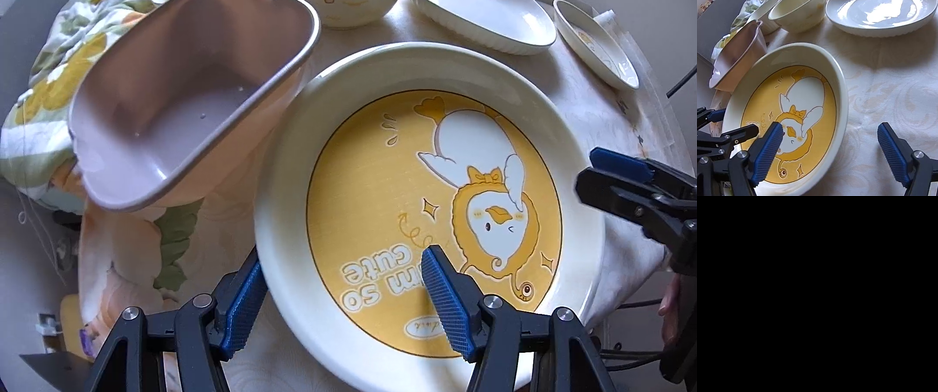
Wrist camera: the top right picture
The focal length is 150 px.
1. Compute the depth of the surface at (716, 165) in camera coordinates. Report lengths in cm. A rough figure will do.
7cm
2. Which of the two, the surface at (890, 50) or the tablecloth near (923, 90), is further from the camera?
The surface at (890, 50)
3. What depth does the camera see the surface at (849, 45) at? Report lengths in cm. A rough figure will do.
18cm
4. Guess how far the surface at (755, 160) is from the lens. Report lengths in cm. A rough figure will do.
7cm
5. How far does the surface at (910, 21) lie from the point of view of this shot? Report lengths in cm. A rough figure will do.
15cm
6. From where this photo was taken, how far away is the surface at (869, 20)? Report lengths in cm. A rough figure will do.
19cm
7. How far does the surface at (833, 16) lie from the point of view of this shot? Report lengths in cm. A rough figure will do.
20cm
